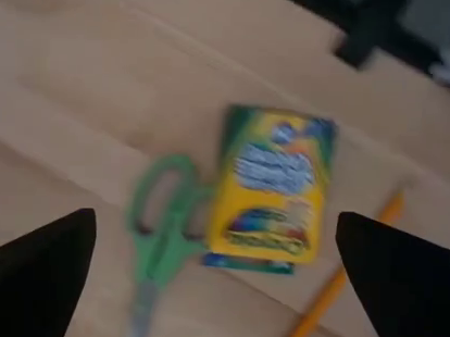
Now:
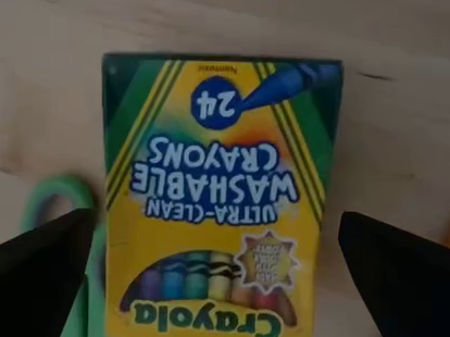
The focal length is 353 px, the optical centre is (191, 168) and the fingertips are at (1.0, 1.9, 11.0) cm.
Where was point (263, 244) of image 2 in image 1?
[296, 204]
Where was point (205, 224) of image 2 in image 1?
[270, 192]
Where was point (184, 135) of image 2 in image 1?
[264, 146]
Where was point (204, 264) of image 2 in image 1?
[264, 213]
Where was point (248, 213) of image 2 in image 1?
[291, 188]
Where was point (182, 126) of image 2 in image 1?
[264, 142]
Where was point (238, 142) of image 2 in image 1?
[290, 153]
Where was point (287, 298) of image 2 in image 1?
[305, 233]
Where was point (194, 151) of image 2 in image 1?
[268, 155]
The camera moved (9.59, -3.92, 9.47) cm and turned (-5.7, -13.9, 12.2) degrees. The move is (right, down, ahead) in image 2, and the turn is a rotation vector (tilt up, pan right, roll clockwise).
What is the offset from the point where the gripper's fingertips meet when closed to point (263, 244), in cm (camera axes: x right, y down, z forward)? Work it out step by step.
In image 1: (296, 204)
Lens distortion: small
With the camera's turn undone = (296, 204) rotated by (5.7, 13.9, -12.2) degrees = (400, 136)
Disparity in x = 400 - 263 = 137 px
Pixels from centre = 400 - 191 = 209 px
Depth = (focal length * move right - pixels from centre * move ahead) / disparity = (353 * 9.59 - 209 * 9.47) / 137 = (3385.27 - 1979.23) / 137 = 1406.04 / 137 = 10.3 cm
Right of the camera = (x - centre x) * depth / focal length = (263 - 191) * 10.3 / 353 = 2.1 cm
Down from the camera = (y - centre y) * depth / focal length = (244 - 168) * 10.3 / 353 = 2.2 cm
From the fingertips = (right, down, depth) - fingertips = (2.1, 2.2, 10.3) - (1.0, 1.9, 11.0) = (1.1, 0.3, -0.7) cm
Between the fingers? yes
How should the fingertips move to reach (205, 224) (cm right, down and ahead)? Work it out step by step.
In image 1: (270, 192)
Lens distortion: small
With the camera's turn undone = (270, 192) rotated by (5.7, 13.9, -12.2) degrees = (366, 129)
Disparity in x = 366 - 205 = 161 px
Pixels from centre = 366 - 191 = 175 px
Depth = (focal length * move right - pixels from centre * move ahead) / disparity = (353 * 9.59 - 175 * 9.47) / 161 = (3385.27 - 1657.25) / 161 = 1728.02 / 161 = 10.7 cm
Right of the camera = (x - centre x) * depth / focal length = (205 - 191) * 10.7 / 353 = 0.4 cm
Down from the camera = (y - centre y) * depth / focal length = (224 - 168) * 10.7 / 353 = 1.7 cm
From the fingertips = (right, down, depth) - fingertips = (0.4, 1.7, 10.7) - (1.0, 1.9, 11.0) = (-0.6, -0.2, -0.3) cm
Between the fingers? yes
